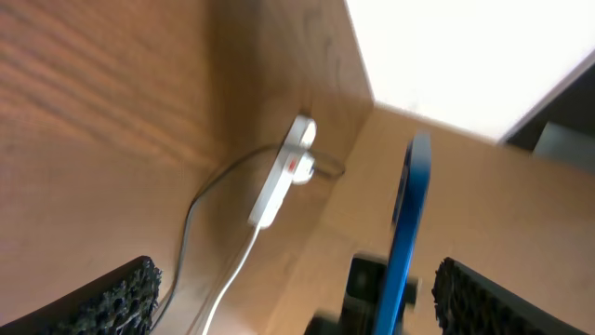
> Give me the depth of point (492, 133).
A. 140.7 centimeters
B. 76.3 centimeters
B
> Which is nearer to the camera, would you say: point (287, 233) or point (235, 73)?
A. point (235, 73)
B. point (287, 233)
A
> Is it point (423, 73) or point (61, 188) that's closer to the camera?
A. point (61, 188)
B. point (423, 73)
A
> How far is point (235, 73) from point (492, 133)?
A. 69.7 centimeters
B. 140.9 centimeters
A
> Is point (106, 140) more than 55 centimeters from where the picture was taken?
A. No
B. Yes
A
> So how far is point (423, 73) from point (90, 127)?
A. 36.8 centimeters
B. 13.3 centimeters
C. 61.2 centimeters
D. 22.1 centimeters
C
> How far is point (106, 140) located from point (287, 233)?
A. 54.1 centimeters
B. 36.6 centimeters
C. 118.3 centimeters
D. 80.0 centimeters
A
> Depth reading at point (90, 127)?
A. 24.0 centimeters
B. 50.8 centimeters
A
